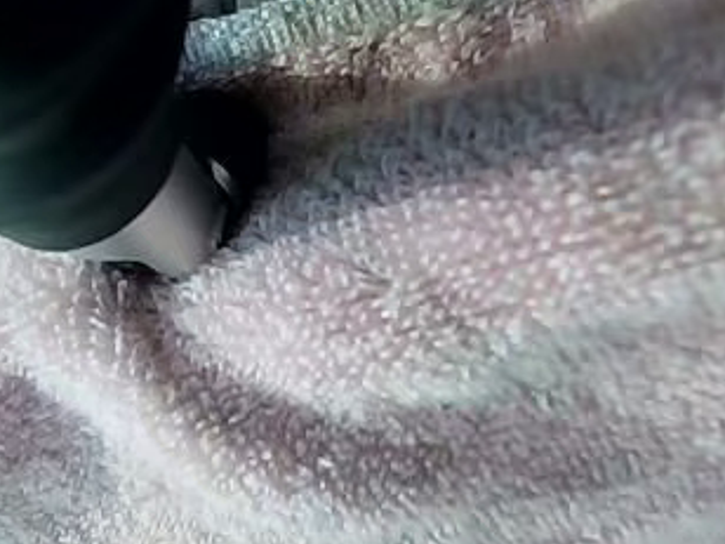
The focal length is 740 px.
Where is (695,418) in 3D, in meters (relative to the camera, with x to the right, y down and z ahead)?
(0.047, 0.021, 0.115)

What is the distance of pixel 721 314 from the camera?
4.51 inches

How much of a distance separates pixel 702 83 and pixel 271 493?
0.082 meters

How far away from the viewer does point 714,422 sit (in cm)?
11.6

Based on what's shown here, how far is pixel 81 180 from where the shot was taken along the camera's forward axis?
0.229 feet

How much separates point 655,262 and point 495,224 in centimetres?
2.6

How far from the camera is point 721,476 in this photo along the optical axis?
4.70 inches

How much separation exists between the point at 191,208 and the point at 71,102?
0.075 ft

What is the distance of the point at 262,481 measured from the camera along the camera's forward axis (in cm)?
9.0

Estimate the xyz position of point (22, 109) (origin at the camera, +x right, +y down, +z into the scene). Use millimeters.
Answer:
(-28, -13, 57)

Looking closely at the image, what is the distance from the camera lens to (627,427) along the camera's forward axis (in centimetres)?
11.0

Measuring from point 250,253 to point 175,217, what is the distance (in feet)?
0.037

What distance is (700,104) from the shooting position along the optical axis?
113 millimetres

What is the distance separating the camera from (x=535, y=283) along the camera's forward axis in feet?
0.324

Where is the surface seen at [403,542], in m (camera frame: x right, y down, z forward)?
(0.005, 0.035, 0.099)

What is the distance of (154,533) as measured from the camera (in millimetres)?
101
